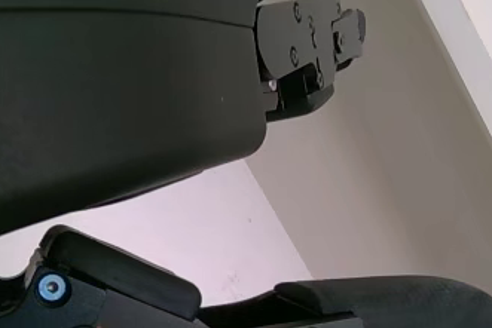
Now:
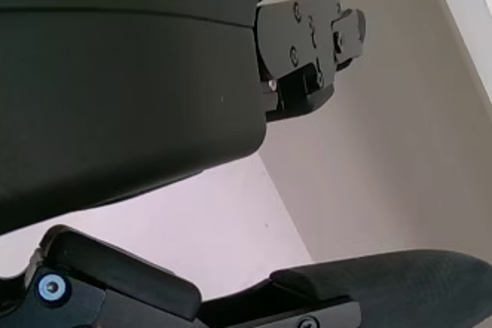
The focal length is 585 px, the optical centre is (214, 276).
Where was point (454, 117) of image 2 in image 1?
[432, 99]
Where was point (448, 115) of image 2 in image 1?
[426, 96]
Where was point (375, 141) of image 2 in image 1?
[355, 127]
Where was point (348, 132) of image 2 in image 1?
[328, 119]
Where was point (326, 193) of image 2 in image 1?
[310, 182]
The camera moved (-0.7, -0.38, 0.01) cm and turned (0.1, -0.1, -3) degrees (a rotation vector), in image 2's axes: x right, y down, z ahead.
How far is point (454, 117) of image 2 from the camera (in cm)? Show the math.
Same point in image 1: (432, 99)
Lens distortion: small
Corrected for the turn = (432, 99) rotated by (-0.1, 0.1, 3) degrees = (442, 112)
Disparity in x = 442 - 454 = -12 px
Pixels from centre = 442 - 214 = 228 px
Depth = (focal length * move right - pixels from centre * move ahead) / disparity = (585 * (-0.7) - 228 * 0.01) / (-12) = (-409.5 - 2.28) / (-12) = -411.78 / (-12) = 34.3 cm
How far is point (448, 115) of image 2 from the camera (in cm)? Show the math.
Same point in image 1: (426, 96)
Lens distortion: small
Corrected for the turn = (426, 96) rotated by (-0.1, 0.1, 3) degrees = (436, 108)
Disparity in x = 436 - 448 = -12 px
Pixels from centre = 436 - 214 = 222 px
Depth = (focal length * move right - pixels from centre * move ahead) / disparity = (585 * (-0.7) - 222 * 0.01) / (-12) = (-409.5 - 2.22) / (-12) = -411.72 / (-12) = 34.3 cm
